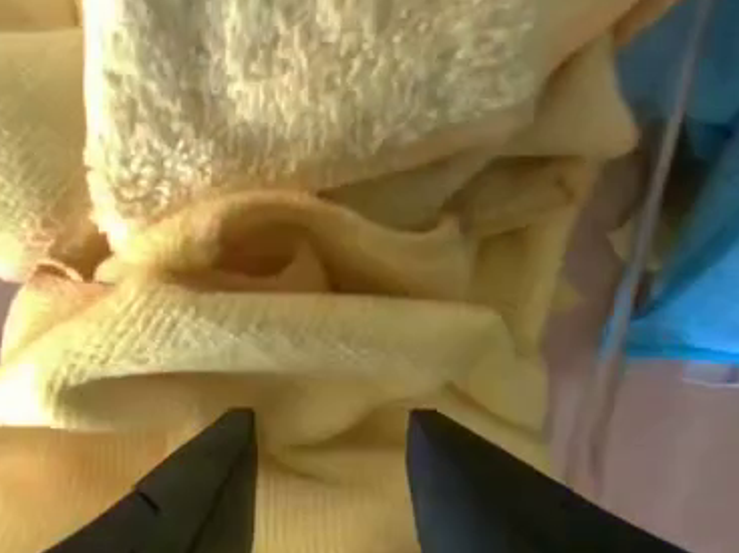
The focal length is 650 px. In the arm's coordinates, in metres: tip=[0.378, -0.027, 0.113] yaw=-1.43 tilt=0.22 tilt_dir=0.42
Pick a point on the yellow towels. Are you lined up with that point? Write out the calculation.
Yellow towels: pixel (297, 344)
Spot straight below the gripper: (338, 412)
Gap right in the picture ≈ -0.008 m
Gap up in the picture ≈ 0.016 m
Picture right, in the arm's axes = (cos(yaw), sin(yaw)) = (cos(-1.43), sin(-1.43)) = (0.140, -0.990)
Picture up, in the arm's axes = (-sin(yaw), cos(yaw)) = (0.990, 0.140)
Move = gap right · picture right + gap up · picture up = -0.008 · (0.140, -0.990) + 0.016 · (0.990, 0.140) = (0.015, 0.010) m
New position = tip + move = (0.378, -0.027) + (0.015, 0.010) = (0.393, -0.017) m
Distance to move = √(0.015² + 0.010²) = 0.018 m
Lined up (within 0.02 m)? 0.018 < 0.02, so yes
